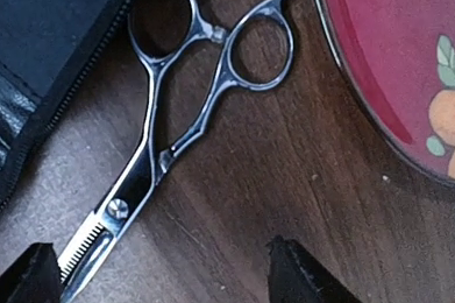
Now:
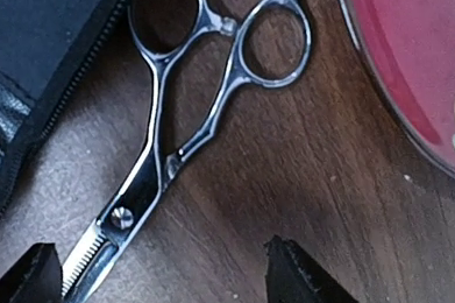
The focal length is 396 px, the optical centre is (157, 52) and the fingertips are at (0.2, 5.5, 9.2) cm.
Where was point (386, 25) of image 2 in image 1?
[363, 36]
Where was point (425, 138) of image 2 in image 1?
[400, 140]
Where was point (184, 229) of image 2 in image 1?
[175, 222]
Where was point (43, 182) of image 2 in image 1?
[45, 175]
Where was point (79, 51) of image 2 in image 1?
[84, 53]
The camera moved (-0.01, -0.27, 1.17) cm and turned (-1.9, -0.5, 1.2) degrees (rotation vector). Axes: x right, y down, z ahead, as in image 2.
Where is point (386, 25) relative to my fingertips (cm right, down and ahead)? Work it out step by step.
In image 1: (363, 36)
Lens distortion: too large to triangulate
Estimated depth ~ 9.7 cm
Right of the camera ~ 6.4 cm
Down from the camera ~ -0.8 cm
From the fingertips = (right, down, depth) - fingertips = (6.4, -0.8, 9.7) - (0.2, 5.5, 9.2) = (6.2, -6.3, 0.5) cm
Would closing now pinch that exact spot? no
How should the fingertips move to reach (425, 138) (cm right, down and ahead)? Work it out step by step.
In image 1: (400, 140)
Lens distortion: too large to triangulate
Estimated depth ~ 9.0 cm
Right of the camera ~ 7.4 cm
Down from the camera ~ 2.4 cm
From the fingertips = (right, down, depth) - fingertips = (7.4, 2.4, 9.0) - (0.2, 5.5, 9.2) = (7.2, -3.1, -0.2) cm
Would closing now pinch that exact spot? no
